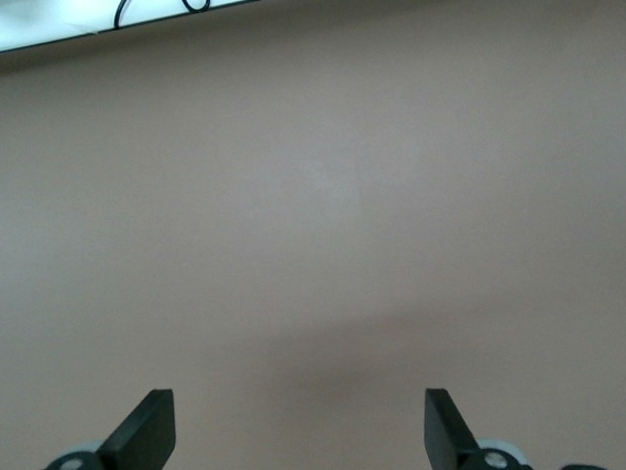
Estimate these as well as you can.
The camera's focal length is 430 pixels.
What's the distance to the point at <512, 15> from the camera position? About 579 mm.
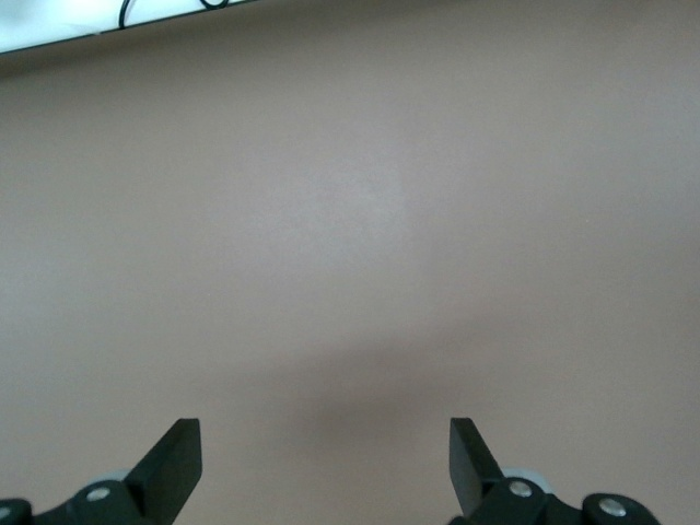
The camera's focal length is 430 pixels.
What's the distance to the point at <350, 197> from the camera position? About 534 mm.
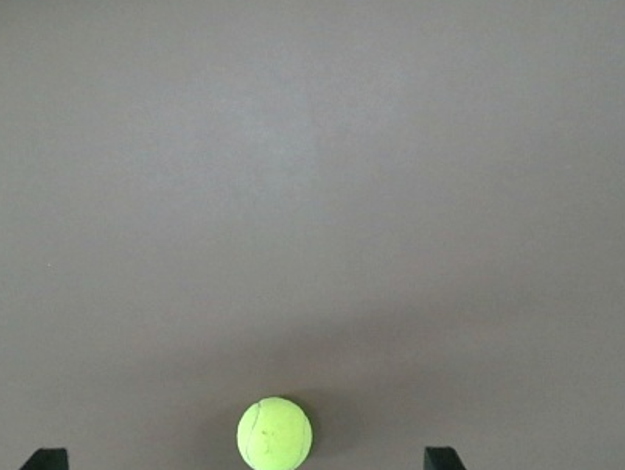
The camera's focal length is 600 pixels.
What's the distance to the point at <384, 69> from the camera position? About 551 mm.
